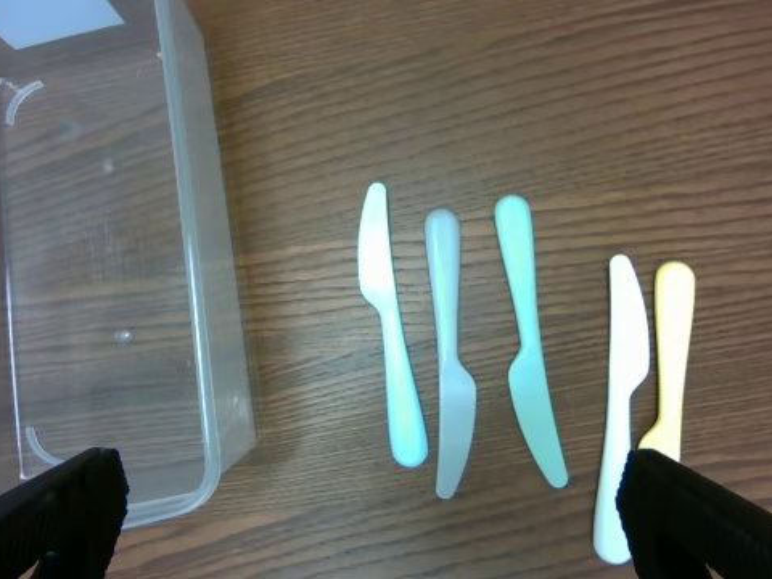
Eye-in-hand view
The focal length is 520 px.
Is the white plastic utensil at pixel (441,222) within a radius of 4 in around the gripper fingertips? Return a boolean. False
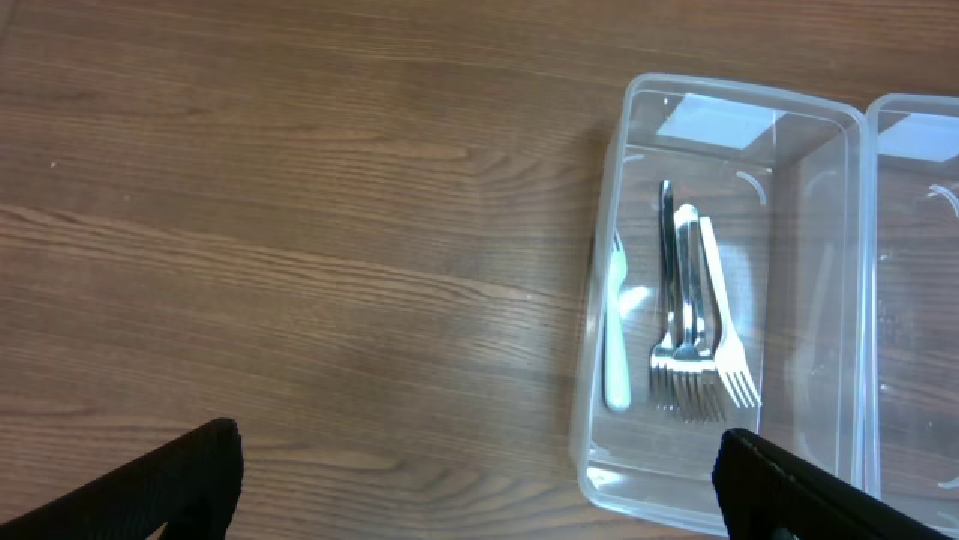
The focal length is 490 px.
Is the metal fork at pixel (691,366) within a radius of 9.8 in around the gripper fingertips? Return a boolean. False
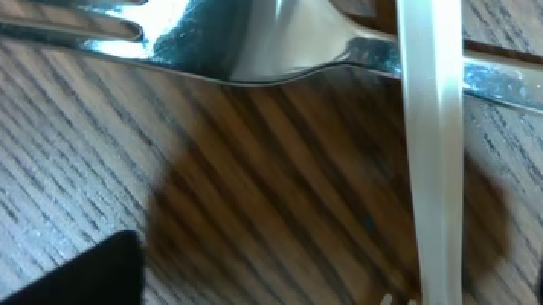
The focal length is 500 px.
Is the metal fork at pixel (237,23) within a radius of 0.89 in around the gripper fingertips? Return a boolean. False
